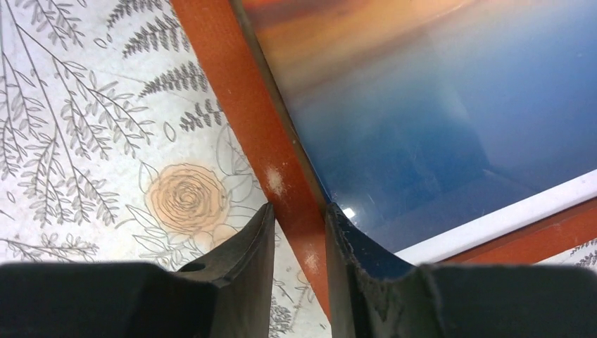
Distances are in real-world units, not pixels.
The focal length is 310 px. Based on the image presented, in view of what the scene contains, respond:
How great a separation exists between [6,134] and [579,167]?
289mm

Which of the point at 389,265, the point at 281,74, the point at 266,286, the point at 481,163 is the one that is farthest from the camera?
the point at 481,163

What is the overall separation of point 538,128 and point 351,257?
0.142 meters

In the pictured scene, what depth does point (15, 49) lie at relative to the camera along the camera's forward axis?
12.8cm

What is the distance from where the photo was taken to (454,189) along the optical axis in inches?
6.44

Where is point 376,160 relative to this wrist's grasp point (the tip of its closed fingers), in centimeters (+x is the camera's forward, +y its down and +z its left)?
(0.6, -2.4, -3.9)

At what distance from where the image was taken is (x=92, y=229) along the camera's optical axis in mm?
156

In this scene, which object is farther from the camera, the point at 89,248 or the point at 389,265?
the point at 89,248

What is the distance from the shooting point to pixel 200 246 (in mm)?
165

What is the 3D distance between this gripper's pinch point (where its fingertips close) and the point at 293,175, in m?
0.018

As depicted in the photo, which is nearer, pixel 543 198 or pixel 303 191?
pixel 303 191

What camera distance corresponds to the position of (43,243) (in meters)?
0.155

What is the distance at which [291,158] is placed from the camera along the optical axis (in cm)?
14.1

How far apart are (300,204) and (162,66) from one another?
0.089 meters

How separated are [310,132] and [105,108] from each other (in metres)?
0.096

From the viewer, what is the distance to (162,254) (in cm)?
16.4

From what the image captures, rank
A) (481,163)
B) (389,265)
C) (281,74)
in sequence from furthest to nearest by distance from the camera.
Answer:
(481,163)
(281,74)
(389,265)

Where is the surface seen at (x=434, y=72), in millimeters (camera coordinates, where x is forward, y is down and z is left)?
(145, -48, -63)

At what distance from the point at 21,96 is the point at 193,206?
89 millimetres

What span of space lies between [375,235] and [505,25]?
120 millimetres

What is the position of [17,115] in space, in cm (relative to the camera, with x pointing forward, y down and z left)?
(13.6, -2.6, 12.8)

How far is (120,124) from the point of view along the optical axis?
0.464 feet

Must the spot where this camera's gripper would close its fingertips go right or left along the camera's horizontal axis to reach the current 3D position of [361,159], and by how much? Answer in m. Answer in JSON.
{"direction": "right", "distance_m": 0.031}

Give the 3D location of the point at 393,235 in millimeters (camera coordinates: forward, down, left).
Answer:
(169, 35, -51)

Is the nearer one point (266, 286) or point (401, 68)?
point (266, 286)

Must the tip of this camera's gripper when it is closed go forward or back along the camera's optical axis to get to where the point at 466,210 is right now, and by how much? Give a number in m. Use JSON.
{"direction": "forward", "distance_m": 0.019}

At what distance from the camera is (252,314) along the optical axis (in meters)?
0.075
